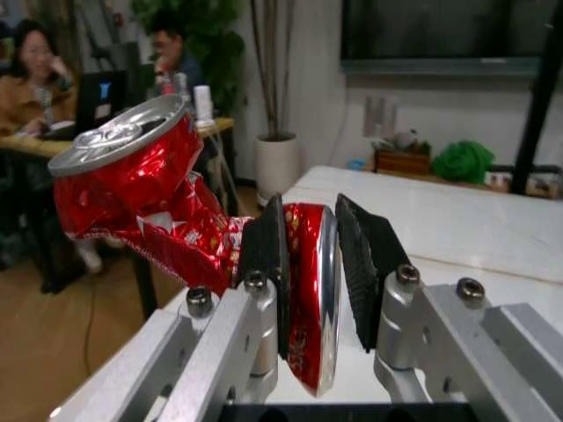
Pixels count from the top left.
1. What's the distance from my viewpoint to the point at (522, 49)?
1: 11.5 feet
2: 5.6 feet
2
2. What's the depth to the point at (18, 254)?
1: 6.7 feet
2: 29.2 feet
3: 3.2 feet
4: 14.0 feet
1
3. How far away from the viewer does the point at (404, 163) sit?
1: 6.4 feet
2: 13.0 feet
1
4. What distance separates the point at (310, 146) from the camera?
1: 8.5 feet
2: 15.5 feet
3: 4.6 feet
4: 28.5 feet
1
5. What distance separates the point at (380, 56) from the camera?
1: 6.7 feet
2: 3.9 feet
1
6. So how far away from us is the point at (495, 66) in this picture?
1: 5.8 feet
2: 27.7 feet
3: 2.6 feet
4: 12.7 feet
1
